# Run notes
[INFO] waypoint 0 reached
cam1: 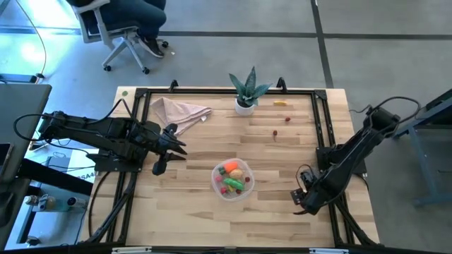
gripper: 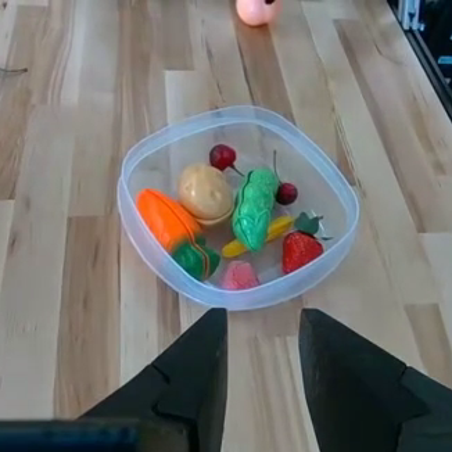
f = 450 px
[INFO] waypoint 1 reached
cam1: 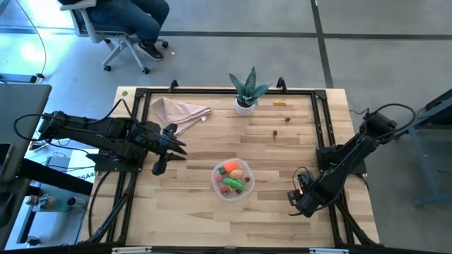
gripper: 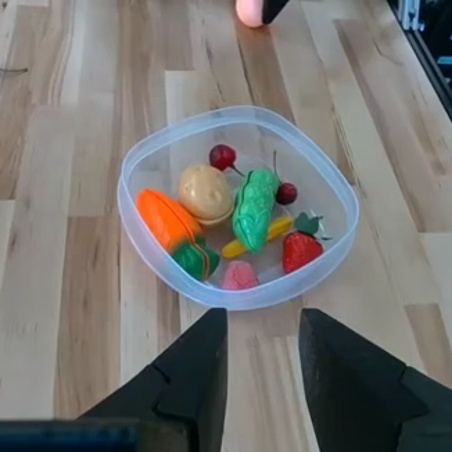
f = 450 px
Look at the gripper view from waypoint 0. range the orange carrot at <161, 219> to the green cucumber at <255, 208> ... 2.9 inches
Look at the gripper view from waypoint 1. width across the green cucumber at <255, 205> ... 1.2 inches
